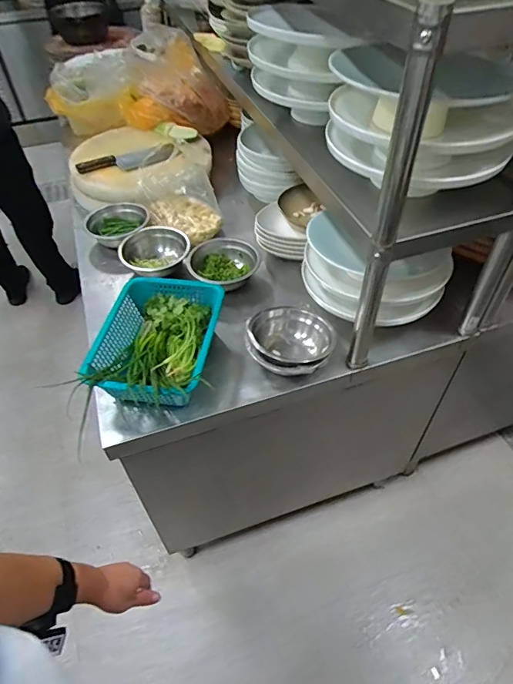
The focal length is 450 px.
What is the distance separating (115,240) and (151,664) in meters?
1.174

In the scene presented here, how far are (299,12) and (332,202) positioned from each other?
0.434 meters

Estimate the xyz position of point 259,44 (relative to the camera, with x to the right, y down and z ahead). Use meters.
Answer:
(0.007, -0.628, 0.956)

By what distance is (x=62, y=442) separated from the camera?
170.3cm

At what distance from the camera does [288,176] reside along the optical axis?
1.255m

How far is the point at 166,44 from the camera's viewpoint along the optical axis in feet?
4.649

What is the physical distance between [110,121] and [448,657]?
6.693 feet

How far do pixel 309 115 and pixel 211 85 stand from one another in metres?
0.559

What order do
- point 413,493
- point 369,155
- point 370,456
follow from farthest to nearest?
point 413,493 → point 370,456 → point 369,155

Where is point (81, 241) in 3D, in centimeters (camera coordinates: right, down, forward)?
(-46.6, -26.7, 120.6)

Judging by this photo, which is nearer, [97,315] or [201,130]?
[97,315]

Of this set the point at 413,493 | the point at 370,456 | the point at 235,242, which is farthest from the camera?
the point at 413,493

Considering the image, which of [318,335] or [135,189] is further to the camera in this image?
[135,189]

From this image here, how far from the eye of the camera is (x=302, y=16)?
3.347 feet

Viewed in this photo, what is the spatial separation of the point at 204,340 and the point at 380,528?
3.366 feet

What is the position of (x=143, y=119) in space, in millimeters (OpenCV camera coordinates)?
(-364, -719, 1462)

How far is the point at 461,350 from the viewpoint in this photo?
3.285ft

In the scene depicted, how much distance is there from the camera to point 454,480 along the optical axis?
5.249ft

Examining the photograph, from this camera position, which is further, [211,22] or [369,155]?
[211,22]

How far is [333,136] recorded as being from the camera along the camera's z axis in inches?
32.57

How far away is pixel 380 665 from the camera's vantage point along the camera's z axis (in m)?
1.258

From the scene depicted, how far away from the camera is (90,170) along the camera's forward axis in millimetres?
1312

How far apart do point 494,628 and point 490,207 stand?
1.233 m
